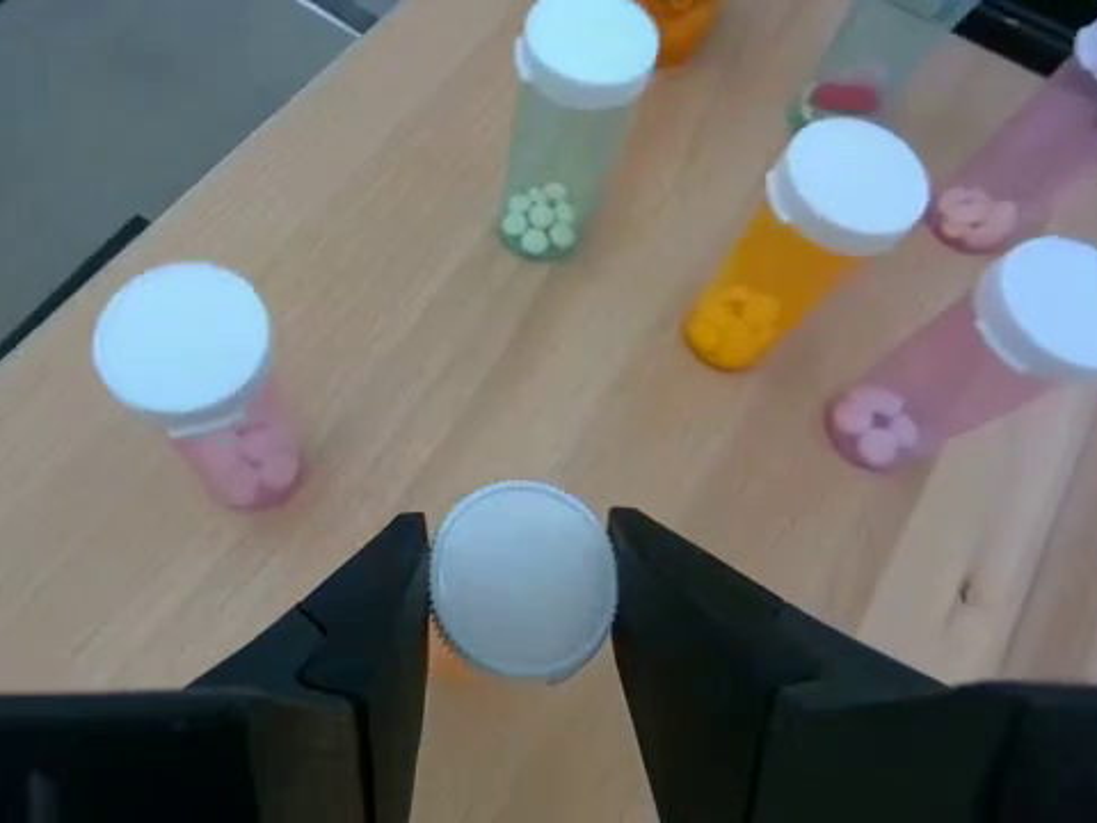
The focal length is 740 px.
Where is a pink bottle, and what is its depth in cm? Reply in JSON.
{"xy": [186, 334], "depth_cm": 11.1}
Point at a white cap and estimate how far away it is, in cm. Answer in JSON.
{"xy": [1063, 309], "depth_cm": 12.4}
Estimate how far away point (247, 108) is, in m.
1.479
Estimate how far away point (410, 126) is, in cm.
20.5
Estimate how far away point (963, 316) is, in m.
0.139
